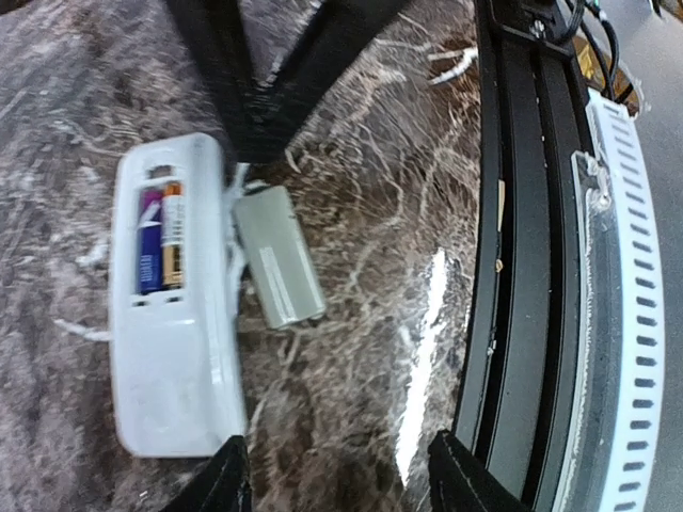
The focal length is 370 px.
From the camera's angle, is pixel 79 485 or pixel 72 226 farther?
pixel 72 226

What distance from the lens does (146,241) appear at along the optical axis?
0.423ft

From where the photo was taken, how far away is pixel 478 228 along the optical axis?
15.8cm

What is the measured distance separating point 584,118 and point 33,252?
333 millimetres

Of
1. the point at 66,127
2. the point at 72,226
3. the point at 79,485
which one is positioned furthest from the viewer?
the point at 66,127

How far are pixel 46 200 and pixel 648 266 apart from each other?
1.101 feet

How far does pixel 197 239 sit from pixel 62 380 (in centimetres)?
9.3

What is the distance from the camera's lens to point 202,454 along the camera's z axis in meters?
0.11

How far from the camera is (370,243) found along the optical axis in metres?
0.15

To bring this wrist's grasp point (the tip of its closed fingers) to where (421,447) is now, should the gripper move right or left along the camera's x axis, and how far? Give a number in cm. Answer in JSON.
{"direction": "right", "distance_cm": 3.2}

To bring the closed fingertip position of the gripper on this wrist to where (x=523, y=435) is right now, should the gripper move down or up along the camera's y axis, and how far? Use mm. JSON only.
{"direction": "down", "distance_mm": 21}

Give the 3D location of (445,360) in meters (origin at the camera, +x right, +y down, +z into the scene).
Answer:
(0.045, 0.041, 0.138)

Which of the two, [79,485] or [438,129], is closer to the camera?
[79,485]

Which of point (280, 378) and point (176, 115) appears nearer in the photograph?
point (280, 378)

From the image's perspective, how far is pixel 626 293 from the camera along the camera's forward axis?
14.8 cm

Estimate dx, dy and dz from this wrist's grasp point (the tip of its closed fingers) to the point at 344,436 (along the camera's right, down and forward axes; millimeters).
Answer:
(2, 14, 35)

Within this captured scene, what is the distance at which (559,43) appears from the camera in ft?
0.67

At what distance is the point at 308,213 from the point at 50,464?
16.8cm

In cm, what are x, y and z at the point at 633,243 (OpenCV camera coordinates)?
(17.0, -0.8, 15.8)

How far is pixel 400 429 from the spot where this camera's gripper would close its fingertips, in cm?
4.5

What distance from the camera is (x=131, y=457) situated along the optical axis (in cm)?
11.9

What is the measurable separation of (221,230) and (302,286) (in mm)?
38

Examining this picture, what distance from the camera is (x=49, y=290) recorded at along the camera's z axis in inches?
5.46

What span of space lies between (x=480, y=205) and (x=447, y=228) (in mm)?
23

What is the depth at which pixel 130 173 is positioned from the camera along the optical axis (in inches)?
5.50

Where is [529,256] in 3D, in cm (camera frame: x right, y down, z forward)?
(9.2, -0.1, 15.4)

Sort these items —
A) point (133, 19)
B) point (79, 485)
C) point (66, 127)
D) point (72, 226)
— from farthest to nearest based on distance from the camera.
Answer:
point (133, 19) → point (66, 127) → point (72, 226) → point (79, 485)
